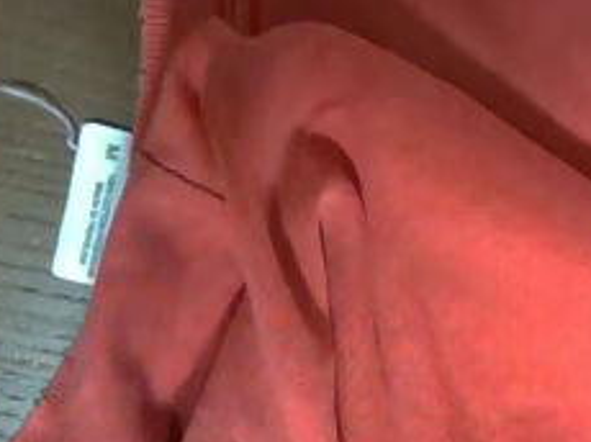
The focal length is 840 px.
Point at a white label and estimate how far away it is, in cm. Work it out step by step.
Location: (106, 142)
Edges: (76, 280), (109, 127)
Size in pixels = √((109 - 76)² + (280 - 127)²) = 157 px
True size ≈ 3.2 cm
Depth = focal length × true size / size in pixels = 840 × 3.2 / 157 = 17.1 cm
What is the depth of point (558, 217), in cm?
16.3
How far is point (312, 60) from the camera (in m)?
0.152
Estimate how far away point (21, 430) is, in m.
0.174
